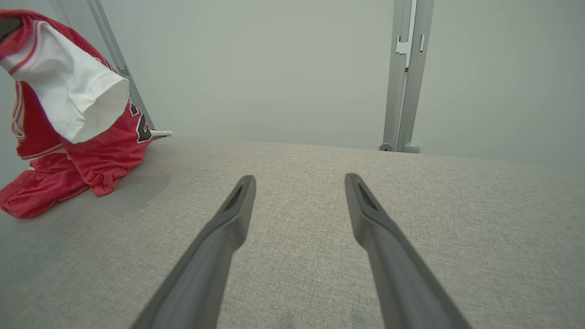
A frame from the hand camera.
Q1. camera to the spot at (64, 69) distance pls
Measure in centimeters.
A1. 22.8cm

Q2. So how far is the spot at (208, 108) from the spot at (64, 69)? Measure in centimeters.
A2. 60.5cm

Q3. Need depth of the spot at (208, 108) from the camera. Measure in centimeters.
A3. 82.1cm

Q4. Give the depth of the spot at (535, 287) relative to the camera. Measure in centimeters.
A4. 15.0cm

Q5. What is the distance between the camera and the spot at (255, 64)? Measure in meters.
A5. 0.661m

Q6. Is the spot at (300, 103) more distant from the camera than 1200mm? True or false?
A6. false

